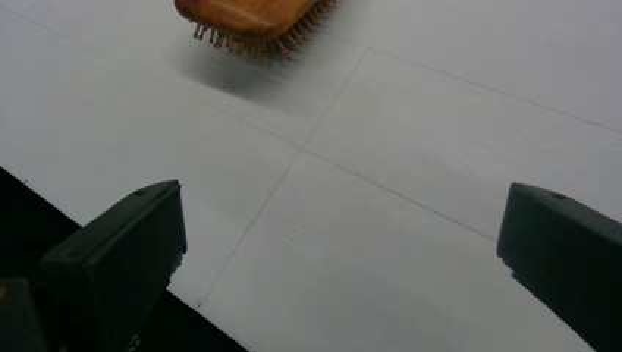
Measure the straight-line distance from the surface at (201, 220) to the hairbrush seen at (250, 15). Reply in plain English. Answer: 123 mm
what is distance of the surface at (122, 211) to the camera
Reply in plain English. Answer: About 72 mm.
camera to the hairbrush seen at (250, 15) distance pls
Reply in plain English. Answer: It's roughly 182 mm from the lens.
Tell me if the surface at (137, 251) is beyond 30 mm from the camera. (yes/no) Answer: Yes
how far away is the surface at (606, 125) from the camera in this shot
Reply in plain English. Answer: Depth: 185 mm.
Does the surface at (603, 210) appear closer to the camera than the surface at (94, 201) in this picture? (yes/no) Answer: Yes
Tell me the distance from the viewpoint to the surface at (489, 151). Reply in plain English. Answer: Close to 187 mm.
